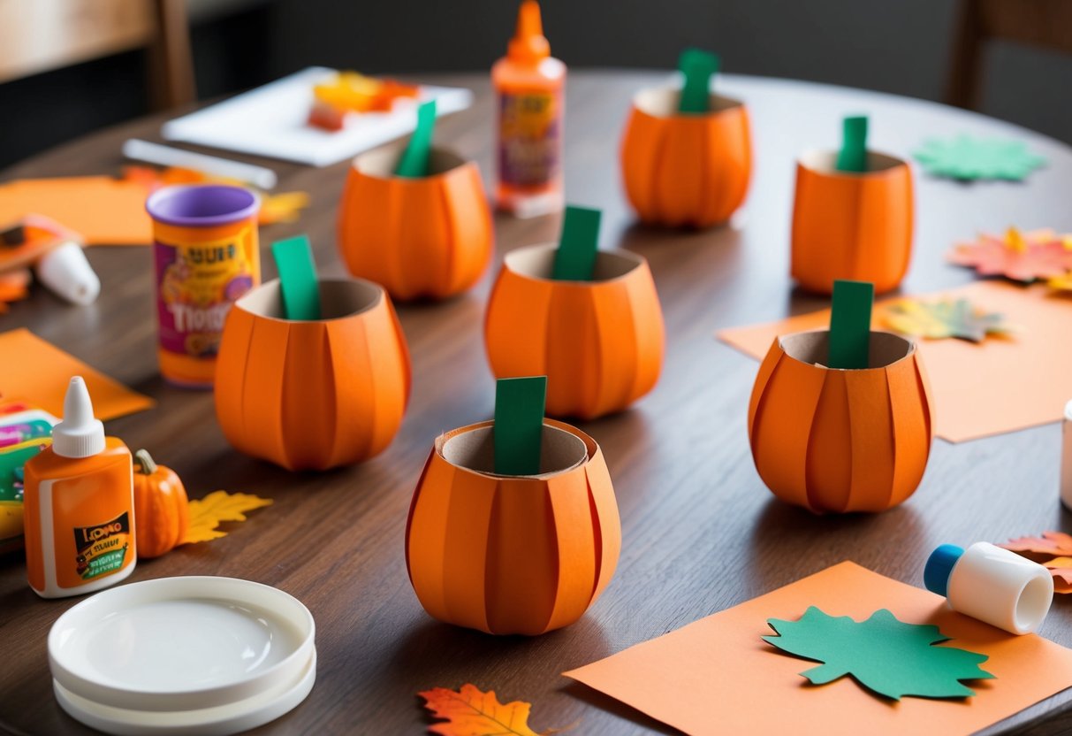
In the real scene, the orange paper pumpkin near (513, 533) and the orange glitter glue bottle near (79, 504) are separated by 17.0 cm, point to point.
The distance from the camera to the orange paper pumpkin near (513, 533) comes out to 73.0 cm.
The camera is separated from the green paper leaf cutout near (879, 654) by 74.3 cm.
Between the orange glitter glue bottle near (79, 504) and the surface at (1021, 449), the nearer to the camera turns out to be the orange glitter glue bottle near (79, 504).
